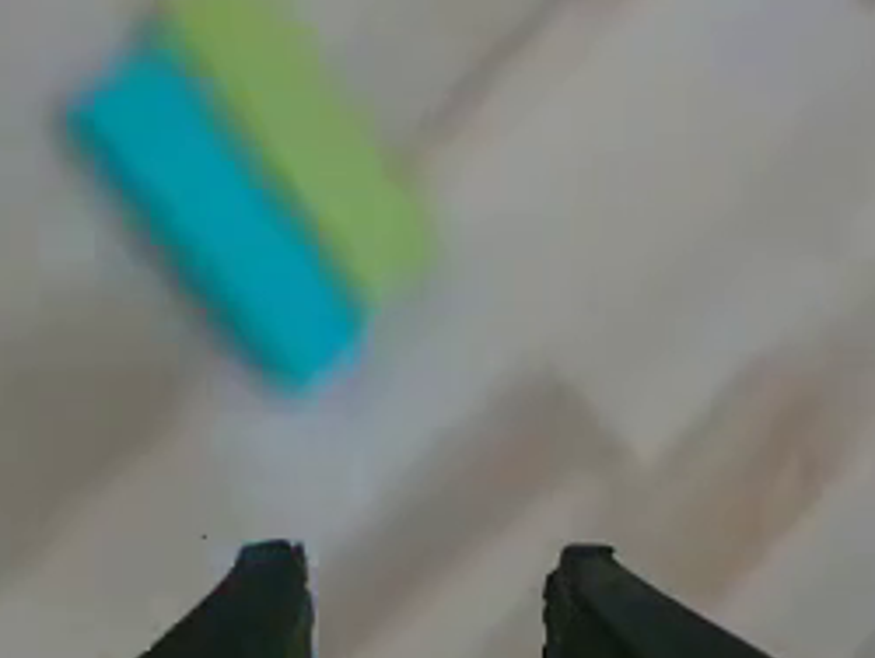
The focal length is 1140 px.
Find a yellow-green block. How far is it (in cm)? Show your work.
Pixel: (236, 33)
Opposite edges: (256, 163), (349, 95)
Size in pixels = √((349 - 256)² + (163 - 95)²) = 115 px
True size ≈ 2.5 cm
Distance from the camera = focal length × true size / size in pixels = 1140 × 2.5 / 115 = 24.8 cm
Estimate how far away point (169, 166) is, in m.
0.228
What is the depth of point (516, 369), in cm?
27.0
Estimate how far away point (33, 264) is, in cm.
23.5
